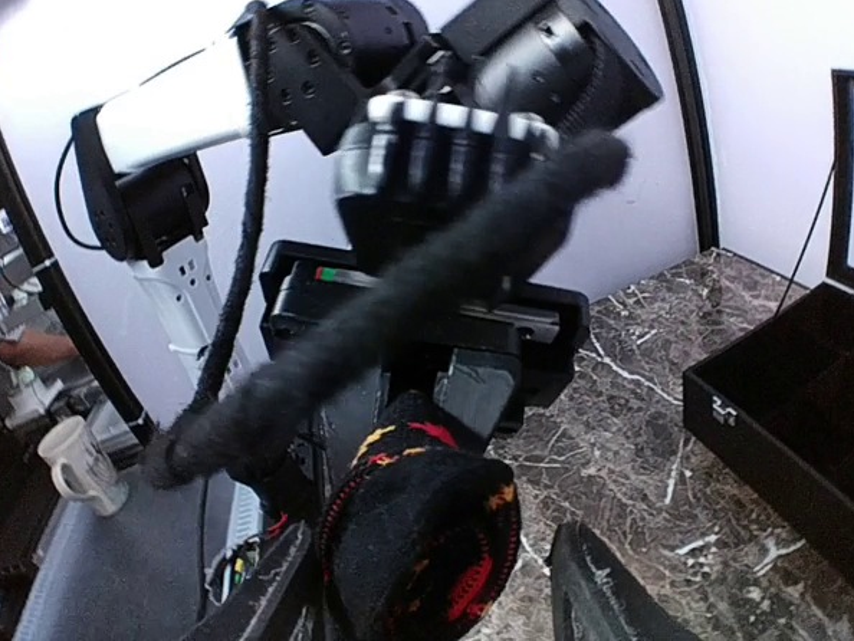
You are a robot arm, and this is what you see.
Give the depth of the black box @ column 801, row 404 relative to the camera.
Roughly 366mm
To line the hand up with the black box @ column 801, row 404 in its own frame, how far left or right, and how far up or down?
Right: 342mm, then down: 161mm
